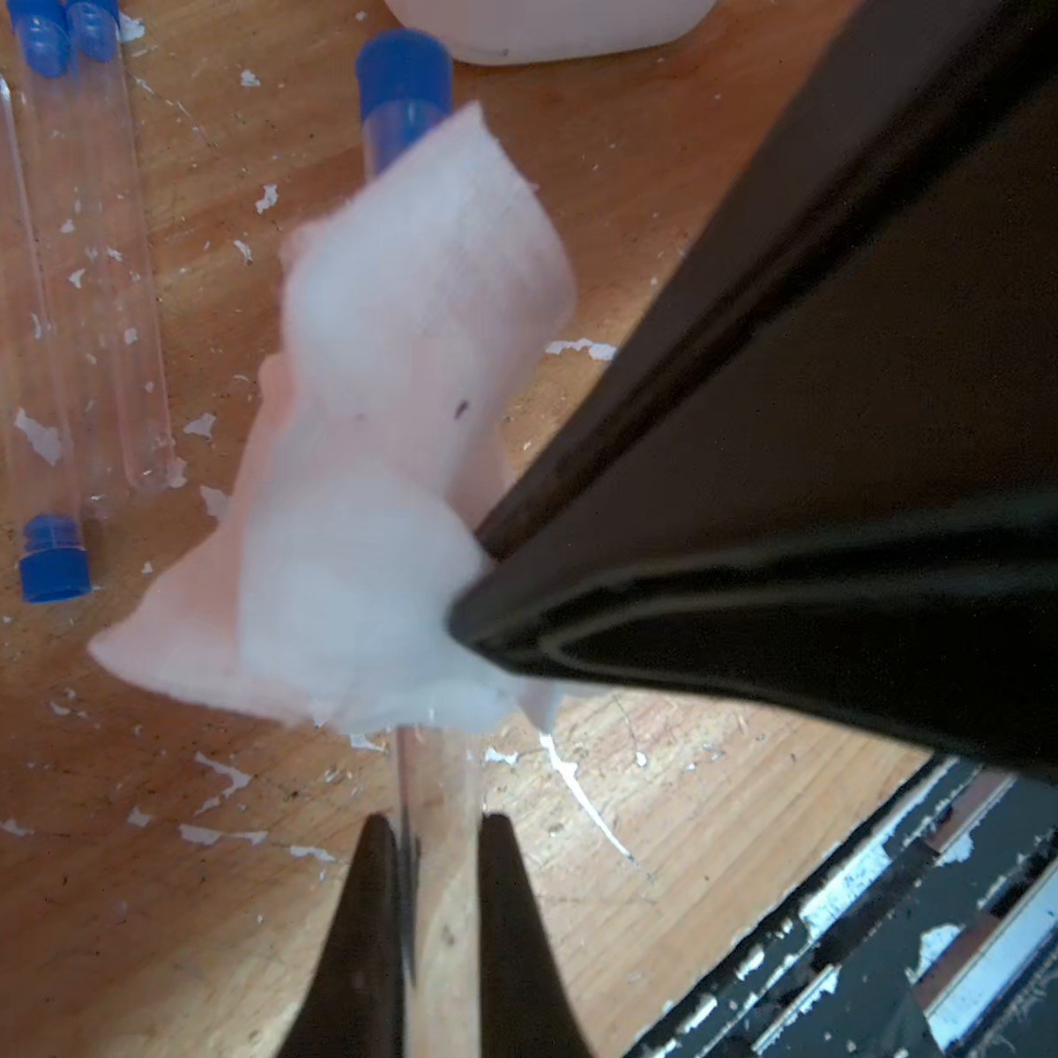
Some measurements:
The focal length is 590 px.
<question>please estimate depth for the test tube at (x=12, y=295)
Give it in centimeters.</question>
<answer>18.1 cm</answer>
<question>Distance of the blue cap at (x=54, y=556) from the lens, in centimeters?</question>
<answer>15.9 cm</answer>
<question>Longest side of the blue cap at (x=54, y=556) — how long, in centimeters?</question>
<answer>2.3 cm</answer>
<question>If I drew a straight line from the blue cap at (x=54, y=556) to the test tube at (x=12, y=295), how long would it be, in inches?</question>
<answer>3.2 in</answer>
